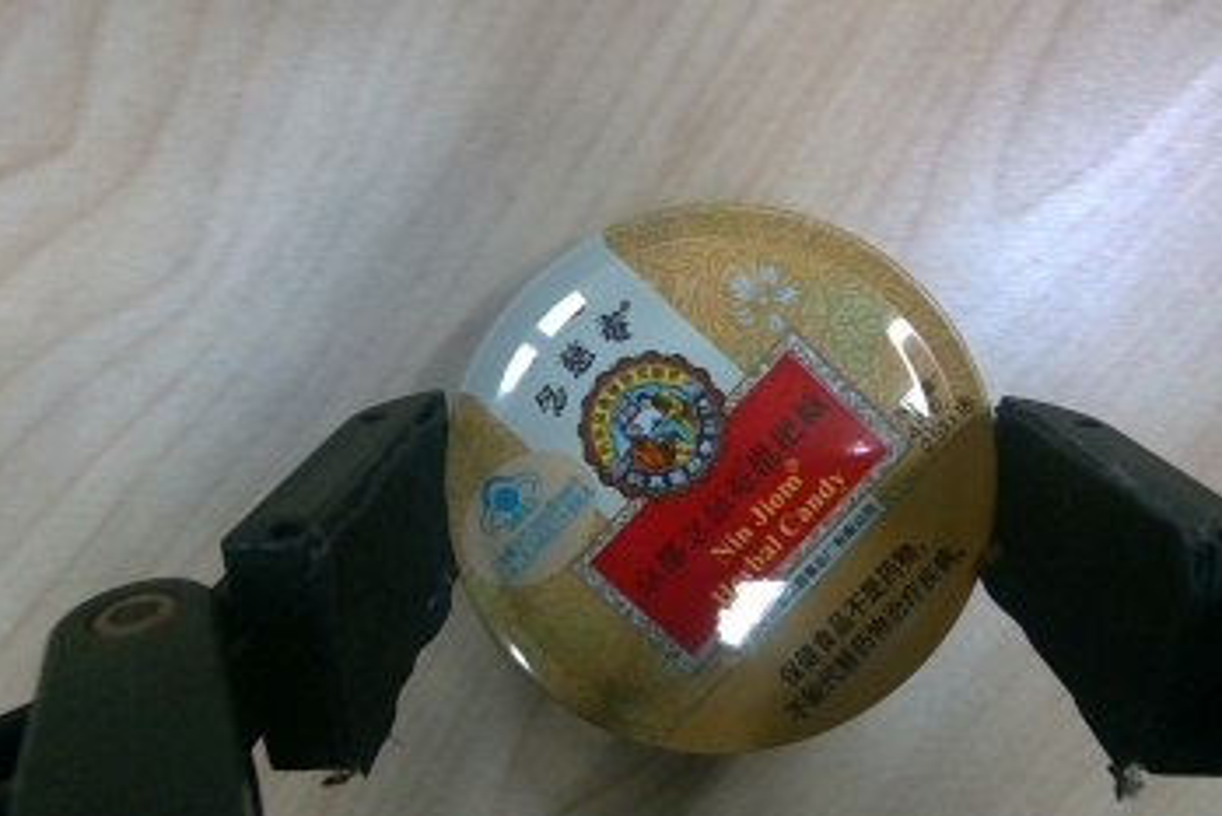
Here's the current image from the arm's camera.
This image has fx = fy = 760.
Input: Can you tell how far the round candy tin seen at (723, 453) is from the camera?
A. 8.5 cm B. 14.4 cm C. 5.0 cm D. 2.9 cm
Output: A
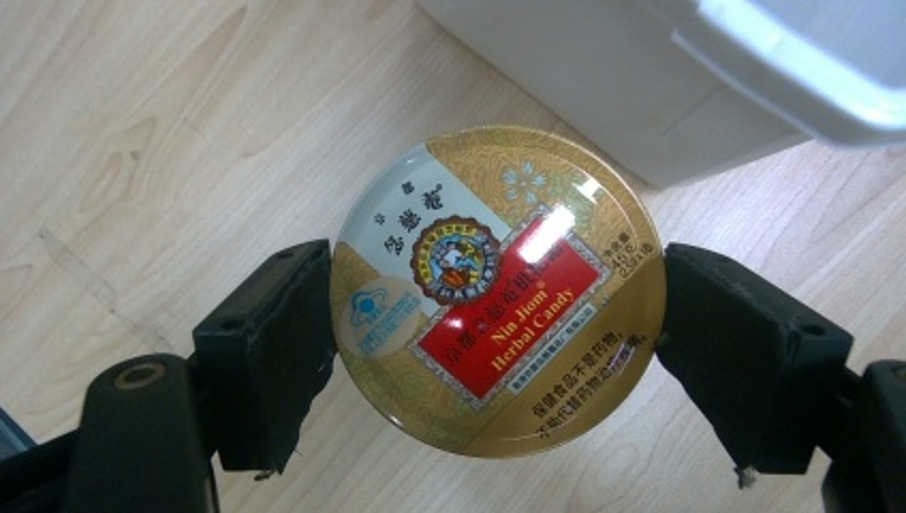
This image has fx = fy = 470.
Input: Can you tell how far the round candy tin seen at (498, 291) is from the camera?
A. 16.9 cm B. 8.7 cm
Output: B
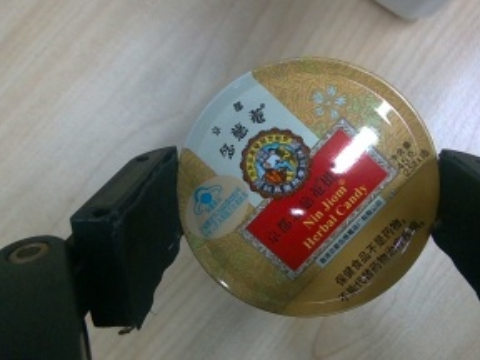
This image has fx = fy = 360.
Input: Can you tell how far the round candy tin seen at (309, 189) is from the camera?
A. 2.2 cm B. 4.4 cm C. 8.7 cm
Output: C
